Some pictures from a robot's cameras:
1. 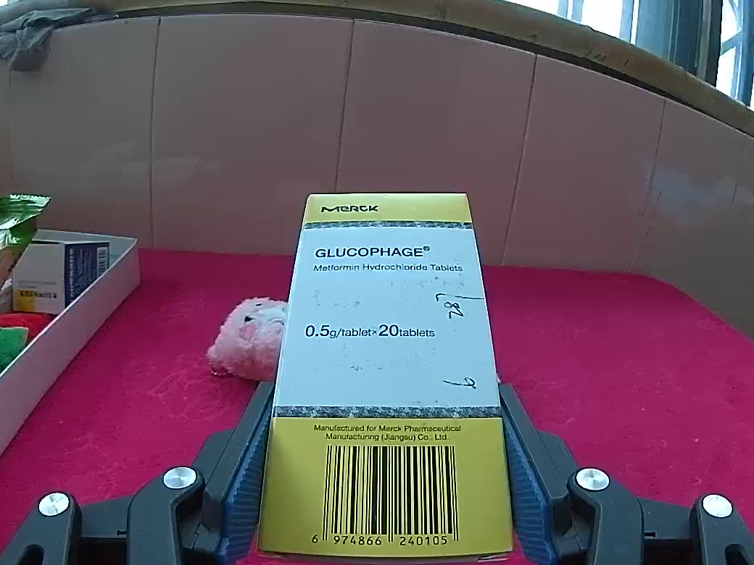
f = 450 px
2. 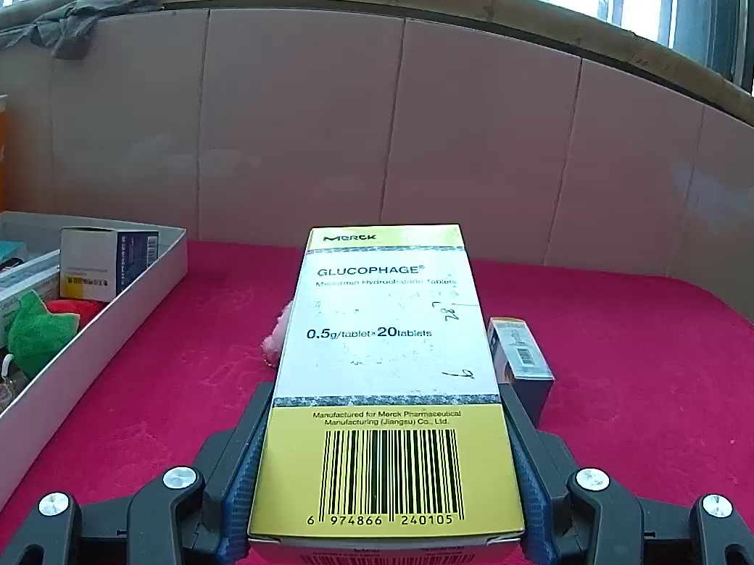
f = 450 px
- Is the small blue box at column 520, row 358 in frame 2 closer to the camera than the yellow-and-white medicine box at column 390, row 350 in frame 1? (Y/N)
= N
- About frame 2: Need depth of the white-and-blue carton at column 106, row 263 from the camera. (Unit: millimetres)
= 257
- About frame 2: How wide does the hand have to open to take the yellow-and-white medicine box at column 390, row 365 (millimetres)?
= 54
